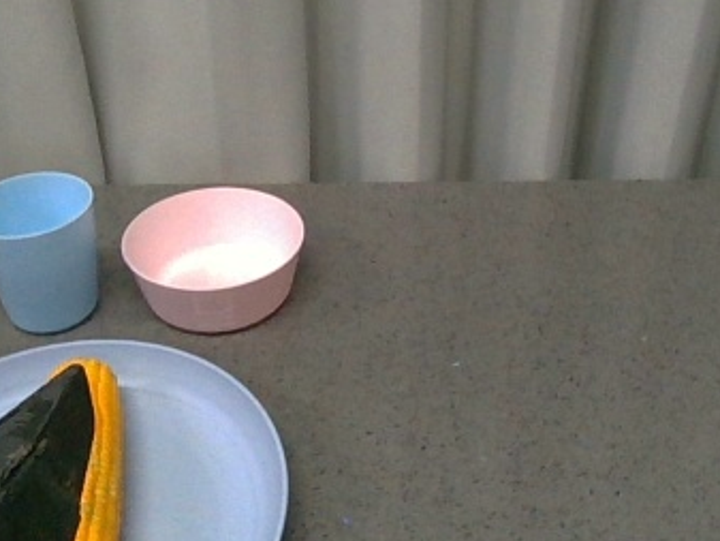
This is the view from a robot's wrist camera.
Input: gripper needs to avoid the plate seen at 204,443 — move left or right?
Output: right
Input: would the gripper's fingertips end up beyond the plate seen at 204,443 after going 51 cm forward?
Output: yes
